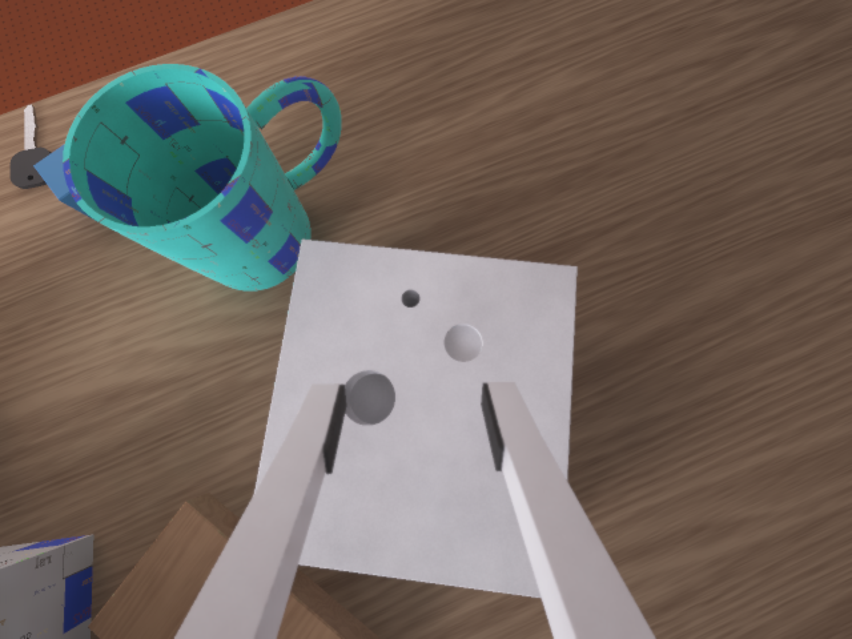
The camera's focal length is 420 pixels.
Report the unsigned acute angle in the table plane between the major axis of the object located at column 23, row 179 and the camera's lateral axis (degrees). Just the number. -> 78
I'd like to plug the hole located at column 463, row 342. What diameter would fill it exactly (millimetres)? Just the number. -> 16
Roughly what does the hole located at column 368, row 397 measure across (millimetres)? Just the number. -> 23
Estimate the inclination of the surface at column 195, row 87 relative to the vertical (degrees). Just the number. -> 1
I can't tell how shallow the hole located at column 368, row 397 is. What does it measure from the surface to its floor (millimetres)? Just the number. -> 18
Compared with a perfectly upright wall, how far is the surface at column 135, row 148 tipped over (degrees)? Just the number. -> 2
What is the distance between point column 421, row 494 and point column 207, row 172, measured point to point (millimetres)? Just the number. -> 207
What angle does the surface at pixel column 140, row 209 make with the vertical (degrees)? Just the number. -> 2
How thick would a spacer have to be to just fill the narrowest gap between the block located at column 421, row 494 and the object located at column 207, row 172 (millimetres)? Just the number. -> 20
